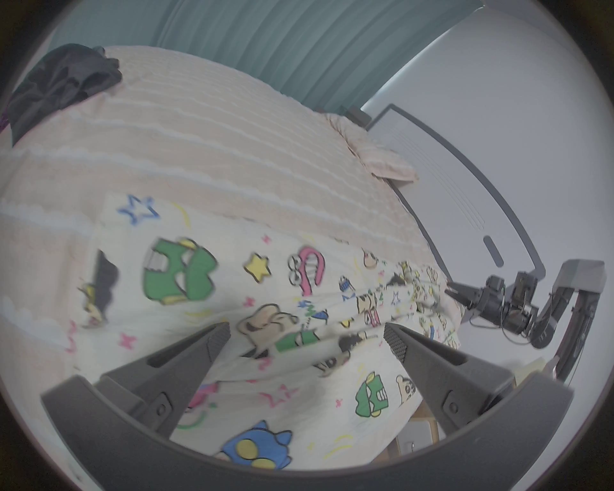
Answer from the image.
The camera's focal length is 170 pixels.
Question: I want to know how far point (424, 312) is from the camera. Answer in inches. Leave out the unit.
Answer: 10.8

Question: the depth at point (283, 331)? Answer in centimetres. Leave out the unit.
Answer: 11.9

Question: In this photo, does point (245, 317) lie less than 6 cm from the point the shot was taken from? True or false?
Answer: false

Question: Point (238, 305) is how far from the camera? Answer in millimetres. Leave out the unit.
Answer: 110

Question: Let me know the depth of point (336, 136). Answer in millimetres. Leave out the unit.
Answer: 745

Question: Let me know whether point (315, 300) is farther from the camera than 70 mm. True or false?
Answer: true

